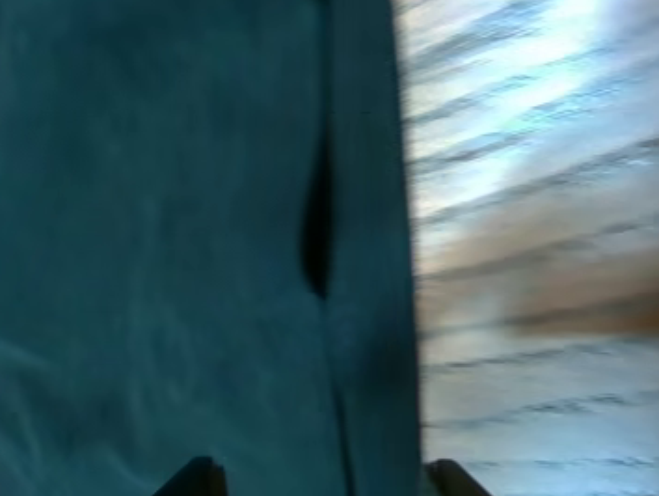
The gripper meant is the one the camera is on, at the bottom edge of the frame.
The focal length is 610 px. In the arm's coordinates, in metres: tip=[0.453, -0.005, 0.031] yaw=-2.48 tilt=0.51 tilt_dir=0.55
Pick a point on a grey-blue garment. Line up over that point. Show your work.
Grey-blue garment: at (51, 114)
Going straight down, the gripper lands at: (410, 376)
Offset right in the picture ≈ -0.105 m
Offset up in the picture ≈ 0.048 m
Picture right, in the arm's axes = (cos(yaw), sin(yaw)) = (cos(-2.48), sin(-2.48)) = (-0.789, -0.614)
Picture up, in the arm's axes = (-sin(yaw), cos(yaw)) = (0.614, -0.789)
Move = offset right * picture right + offset up * picture up = -0.105 * (-0.789, -0.614) + 0.048 * (0.614, -0.789) = (0.112, 0.027) m
Target = tip + move = (0.453, -0.005) + (0.112, 0.027) = (0.565, 0.022) m
Distance to move = sqrt(0.112^2 + 0.027^2) = 0.115 m
Lined up before moving (within 0.02 m)? 0.115 >= 0.02, so no
